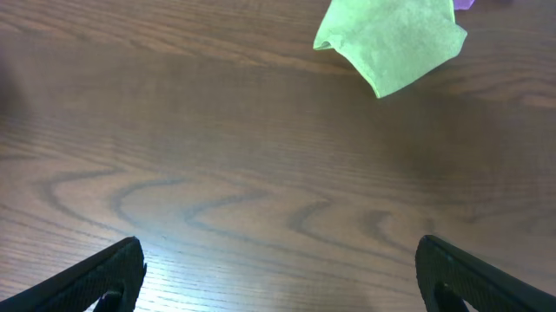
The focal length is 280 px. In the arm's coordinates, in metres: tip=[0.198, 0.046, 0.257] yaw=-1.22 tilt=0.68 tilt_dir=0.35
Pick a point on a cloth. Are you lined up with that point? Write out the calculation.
Cloth: at (396, 35)
Going straight down, the gripper lands at: (275, 235)
Offset right in the picture ≈ 0.160 m
Offset up in the picture ≈ 0.256 m
Picture right, in the arm's axes = (cos(yaw), sin(yaw)) = (cos(-1.22), sin(-1.22)) = (0.344, -0.939)
Picture up, in the arm's axes = (-sin(yaw), cos(yaw)) = (0.939, 0.344)
Move = offset right × picture right + offset up × picture up = 0.160 × (0.344, -0.939) + 0.256 × (0.939, 0.344) = (0.295, -0.062) m
Goal = tip + move = (0.198, 0.046) + (0.295, -0.062) = (0.493, -0.016) m
Length of the move = √(0.295² + (-0.062)²) = 0.301 m
Lined up (within 0.02 m)? 0.301 ≥ 0.02, so no
